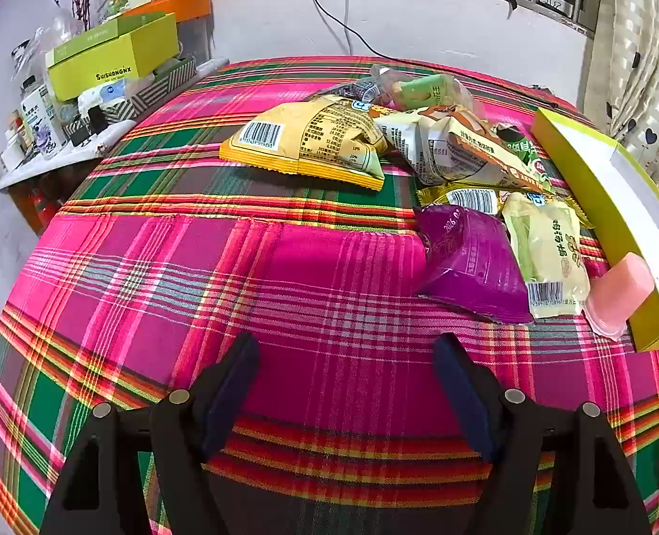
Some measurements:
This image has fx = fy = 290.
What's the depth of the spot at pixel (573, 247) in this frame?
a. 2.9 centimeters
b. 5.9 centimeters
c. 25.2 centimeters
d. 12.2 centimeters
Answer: d. 12.2 centimeters
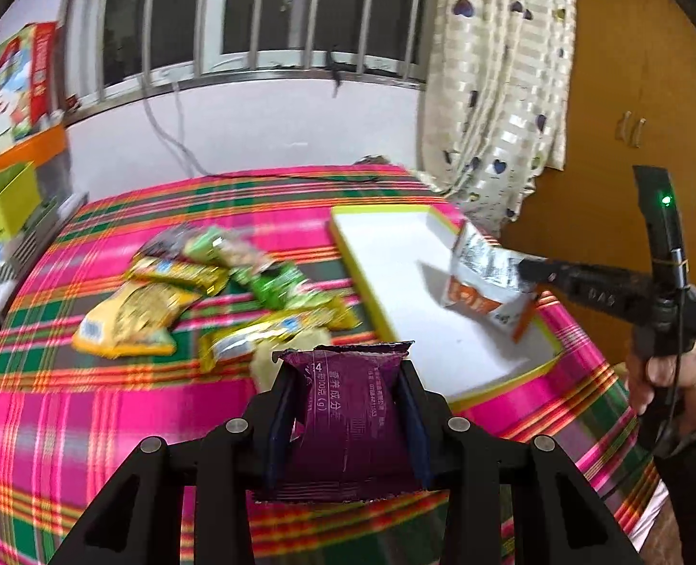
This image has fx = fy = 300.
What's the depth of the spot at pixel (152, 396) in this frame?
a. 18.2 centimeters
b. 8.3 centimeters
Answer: a. 18.2 centimeters
